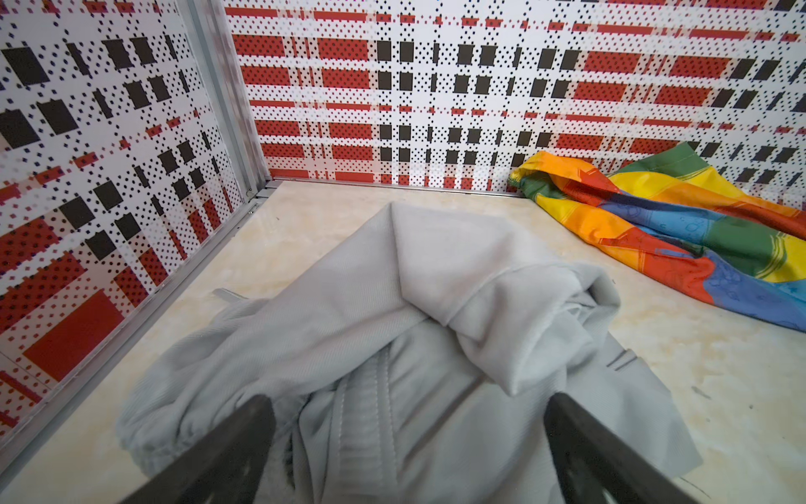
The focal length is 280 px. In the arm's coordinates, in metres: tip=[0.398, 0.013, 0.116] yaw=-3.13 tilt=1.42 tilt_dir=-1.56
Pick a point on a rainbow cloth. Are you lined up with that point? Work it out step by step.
Rainbow cloth: pixel (676, 227)
Going straight down, the gripper lands at: (406, 460)
Gap right in the picture: about 0.327 m
Gap up in the picture: about 0.238 m
Picture right, in the arm's axes = (cos(yaw), sin(yaw)) = (cos(-3.13), sin(-3.13)) = (-1.000, -0.012)
Picture up, in the arm's axes = (-sin(yaw), cos(yaw)) = (0.012, -1.000)
Move = gap right * picture right + gap up * picture up = 0.327 * (-1.000, -0.012) + 0.238 * (0.012, -1.000) = (-0.324, -0.242) m
Goal = tip + move = (0.398, 0.013) + (-0.324, -0.242) = (0.074, -0.229) m
Length of the move = sqrt((-0.324)^2 + (-0.242)^2) = 0.404 m
Lined up (within 0.02 m)? 0.404 >= 0.02, so no
